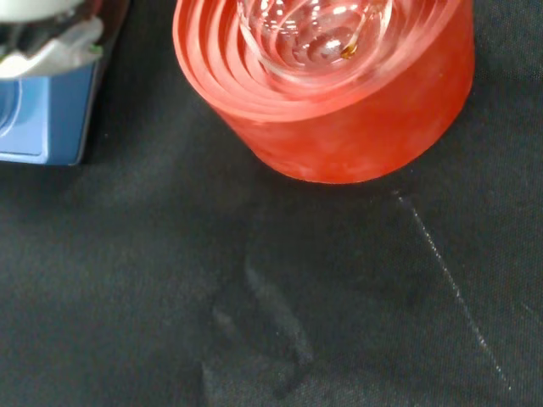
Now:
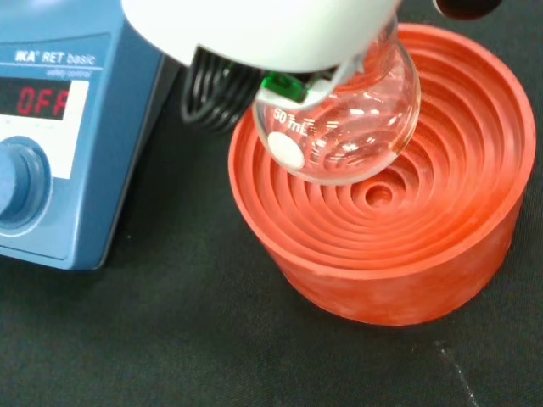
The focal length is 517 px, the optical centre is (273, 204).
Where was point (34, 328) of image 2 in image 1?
[25, 225]
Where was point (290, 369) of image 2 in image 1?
[258, 233]
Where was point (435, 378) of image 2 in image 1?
[393, 224]
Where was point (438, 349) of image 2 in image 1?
[395, 197]
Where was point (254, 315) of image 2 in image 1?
[224, 190]
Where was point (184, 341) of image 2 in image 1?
[160, 220]
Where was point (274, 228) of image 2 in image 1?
[220, 88]
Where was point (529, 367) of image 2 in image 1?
[484, 203]
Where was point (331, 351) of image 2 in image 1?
[295, 212]
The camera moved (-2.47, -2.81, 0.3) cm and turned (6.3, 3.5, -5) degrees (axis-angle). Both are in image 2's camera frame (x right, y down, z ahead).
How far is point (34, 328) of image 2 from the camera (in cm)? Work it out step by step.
Same point in image 1: (25, 225)
Lens distortion: small
Without the rotation = (25, 225) rotated by (-6.3, -3.5, 5) degrees = (-21, 260)
Parallax in y = 260 - 328 = -68 px
Pixels from centre = 260 - 204 = 56 px
Depth = (focal length · move down - pixels from centre · move ahead) / parallax = (517 · (-2.81) - 56 · 0.3) / (-68) = (-1452.77 - 16.8) / (-68) = -1469.57 / (-68) = 21.6 cm
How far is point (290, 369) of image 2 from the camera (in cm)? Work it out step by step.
Same point in image 1: (258, 233)
Lens distortion: small
Without the rotation = (258, 233) rotated by (-6.3, -3.5, 5) degrees = (221, 288)
Parallax in y = 288 - 369 = -81 px
Pixels from centre = 288 - 204 = 84 px
Depth = (focal length · move down - pixels from centre · move ahead) / parallax = (517 · (-2.81) - 84 · 0.3) / (-81) = (-1452.77 - 25.2) / (-81) = -1477.97 / (-81) = 18.2 cm
